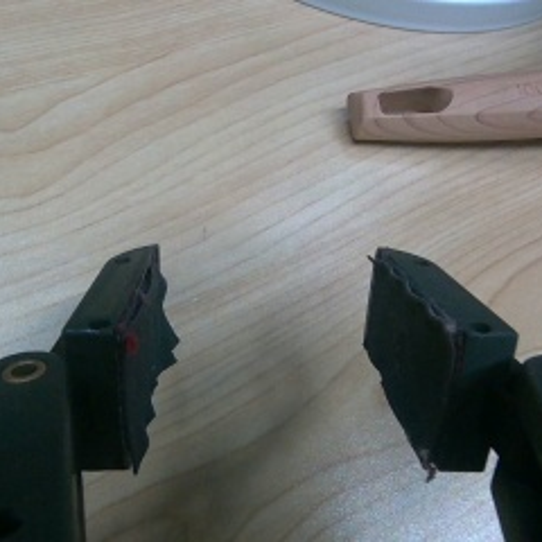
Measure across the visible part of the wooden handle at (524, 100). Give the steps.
Real size ≈ 2.0 cm
Edge pixels: (523, 75), (527, 139)
Apparent size = √((527 - 523)² + (139 - 75)²) = 64 px
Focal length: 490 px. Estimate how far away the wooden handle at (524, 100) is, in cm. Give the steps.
Distance from the camera = focal length · real size / apparent size = 490 · 2.0 / 64 = 15.3 cm
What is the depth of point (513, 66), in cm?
19.0
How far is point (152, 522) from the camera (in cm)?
10.4
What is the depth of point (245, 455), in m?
0.112
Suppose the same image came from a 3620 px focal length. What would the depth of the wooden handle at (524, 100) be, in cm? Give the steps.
Distance from the camera = focal length · real size / apparent size = 3620 · 2.0 / 64 = 113.1 cm
